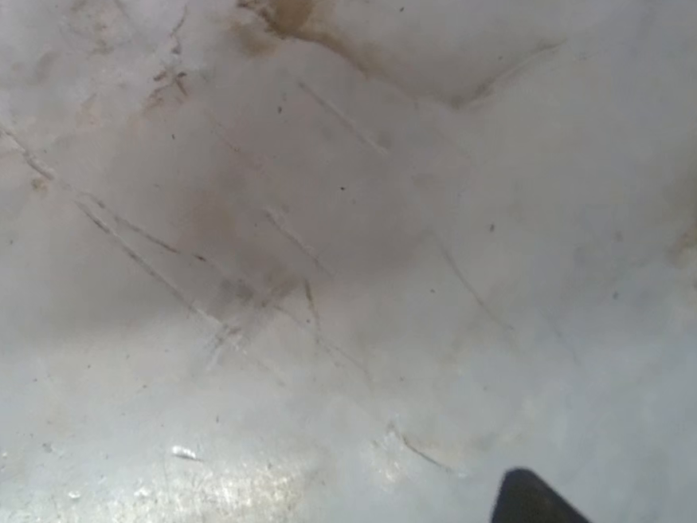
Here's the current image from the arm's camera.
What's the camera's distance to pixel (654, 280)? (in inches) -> 6.5in
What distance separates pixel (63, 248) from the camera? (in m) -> 0.136m
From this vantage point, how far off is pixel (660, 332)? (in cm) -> 16.8cm
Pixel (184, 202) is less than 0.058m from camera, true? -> no
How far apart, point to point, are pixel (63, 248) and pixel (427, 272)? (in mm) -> 100mm
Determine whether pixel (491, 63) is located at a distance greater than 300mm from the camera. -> no
